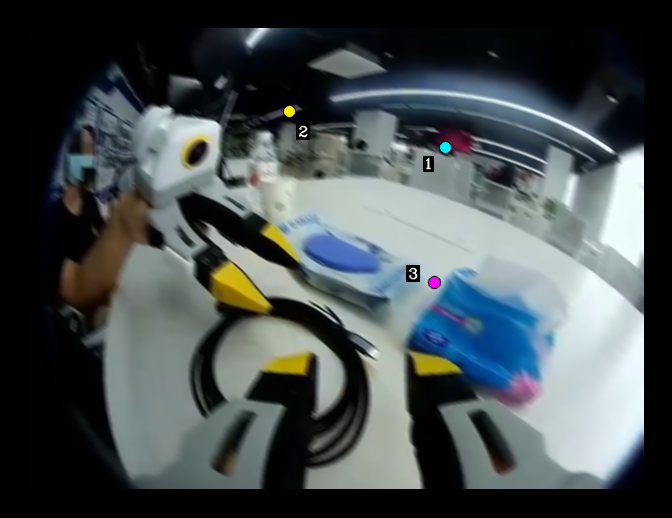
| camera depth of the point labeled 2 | 4445 millimeters |
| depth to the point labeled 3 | 253 millimeters |
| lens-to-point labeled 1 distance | 2644 millimeters |
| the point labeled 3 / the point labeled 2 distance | 5905 millimeters |
